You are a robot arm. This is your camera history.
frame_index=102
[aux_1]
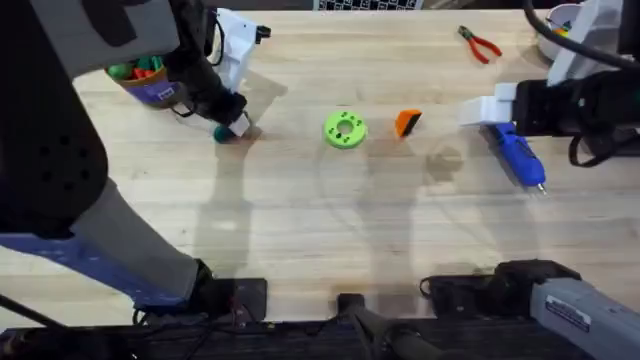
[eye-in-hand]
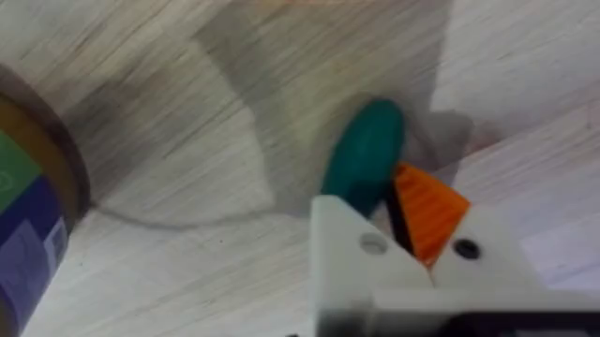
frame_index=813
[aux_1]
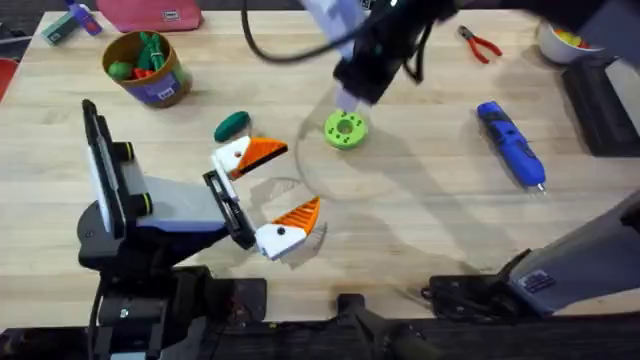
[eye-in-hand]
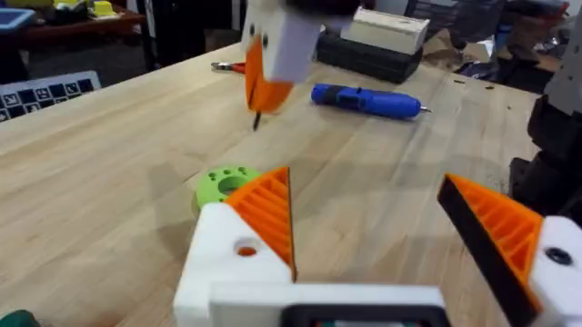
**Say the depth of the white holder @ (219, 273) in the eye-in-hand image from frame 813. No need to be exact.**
Roughly 12 cm from the viewpoint.

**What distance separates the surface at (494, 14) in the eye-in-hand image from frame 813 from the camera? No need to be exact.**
It's 131 cm away.

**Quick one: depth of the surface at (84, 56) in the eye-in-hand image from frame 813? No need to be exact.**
I'd say 317 cm.

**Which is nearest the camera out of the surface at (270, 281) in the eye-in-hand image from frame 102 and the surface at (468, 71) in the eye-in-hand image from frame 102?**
Going with the surface at (468, 71) in the eye-in-hand image from frame 102.

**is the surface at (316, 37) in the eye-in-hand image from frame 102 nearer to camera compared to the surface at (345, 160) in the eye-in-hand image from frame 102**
yes

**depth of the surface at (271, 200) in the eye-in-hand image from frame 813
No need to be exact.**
It's 17 cm away.

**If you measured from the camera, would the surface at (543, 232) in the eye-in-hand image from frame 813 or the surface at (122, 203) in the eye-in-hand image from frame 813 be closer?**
Closer: the surface at (543, 232) in the eye-in-hand image from frame 813

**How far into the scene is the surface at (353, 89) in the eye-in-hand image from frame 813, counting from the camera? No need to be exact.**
63 cm from the camera.

